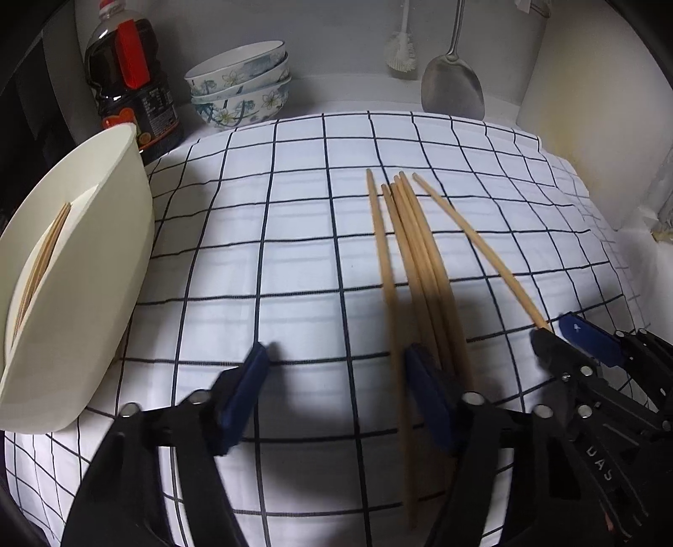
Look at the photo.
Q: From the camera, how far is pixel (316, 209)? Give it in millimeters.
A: 180 millimeters.
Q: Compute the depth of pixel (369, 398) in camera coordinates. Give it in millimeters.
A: 115 millimeters.
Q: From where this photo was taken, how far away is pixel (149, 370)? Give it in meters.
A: 0.115 meters.
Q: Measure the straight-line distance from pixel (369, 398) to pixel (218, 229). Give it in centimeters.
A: 14.9 centimeters.
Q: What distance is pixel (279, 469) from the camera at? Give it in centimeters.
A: 9.5 centimeters.
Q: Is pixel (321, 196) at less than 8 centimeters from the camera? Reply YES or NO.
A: NO.
